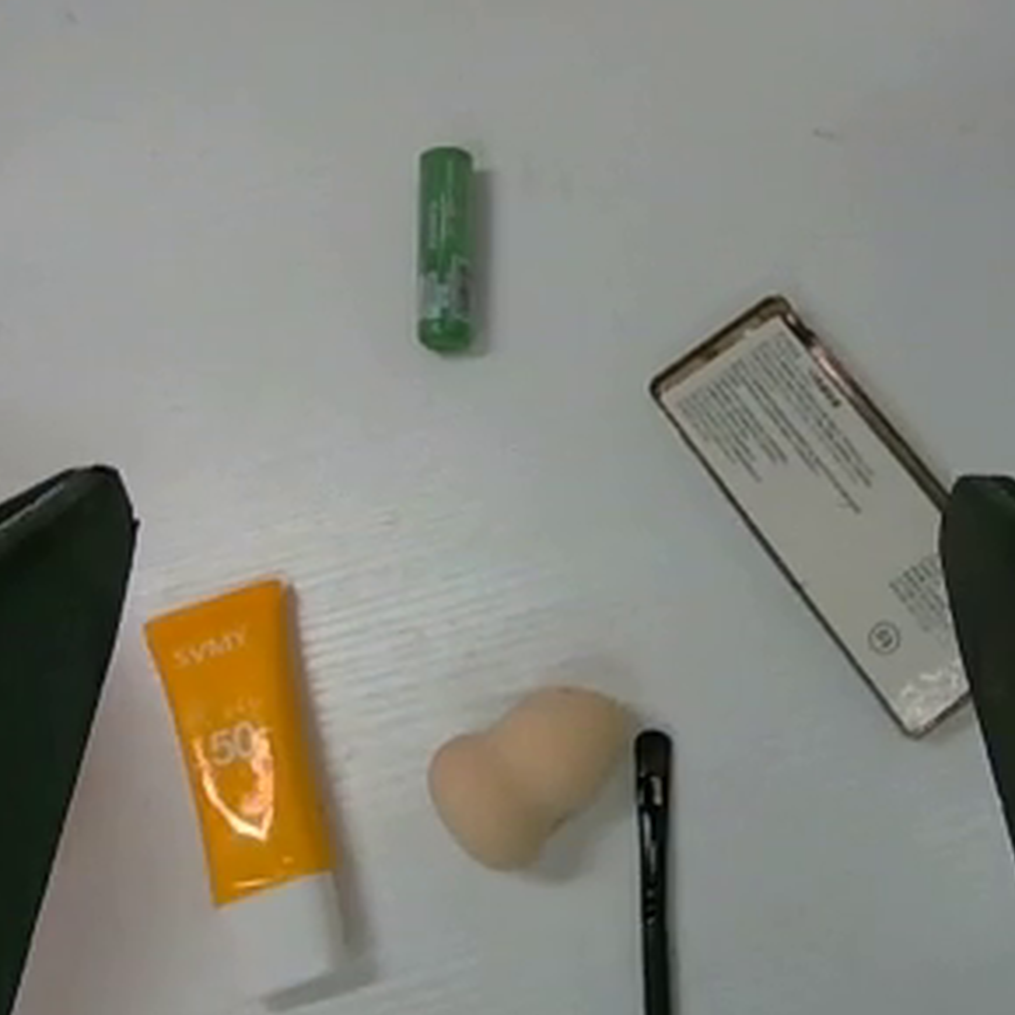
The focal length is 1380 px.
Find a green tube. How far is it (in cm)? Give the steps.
Pixel: (449, 173)
Endpoints: (446, 148), (446, 351)
Size in pixels = 351 - 148 = 203 px
Real size ~ 7.0 cm
Depth = focal length * real size / size in pixels = 1380 * 7.0 / 203 = 47.6 cm
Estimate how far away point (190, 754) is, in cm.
40.7
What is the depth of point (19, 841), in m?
0.121
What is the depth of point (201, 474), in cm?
45.8
